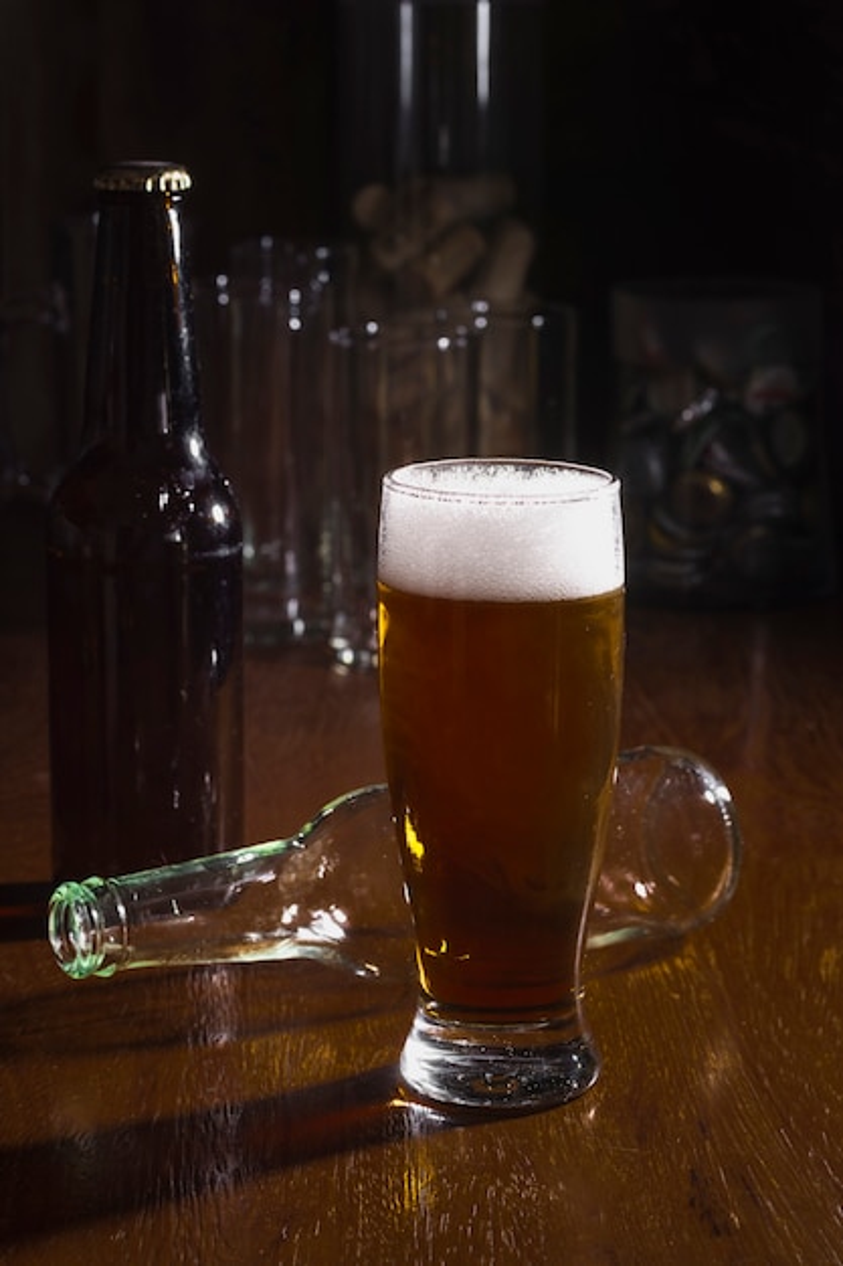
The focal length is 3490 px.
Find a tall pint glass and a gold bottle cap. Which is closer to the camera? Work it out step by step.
Tall pint glass: at (500, 757), depth ≈ 95.7 cm
Gold bottle cap: at (144, 178), depth ≈ 107.6 cm
Compare the depths: 95.7 < 107.6
Closer: tall pint glass
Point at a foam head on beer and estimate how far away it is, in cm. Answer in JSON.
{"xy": [502, 530], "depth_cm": 96.0}
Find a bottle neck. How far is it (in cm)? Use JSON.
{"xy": [142, 326], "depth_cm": 109.7}
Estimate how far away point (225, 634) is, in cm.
110.9
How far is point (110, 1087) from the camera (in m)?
0.987
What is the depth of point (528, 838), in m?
0.963
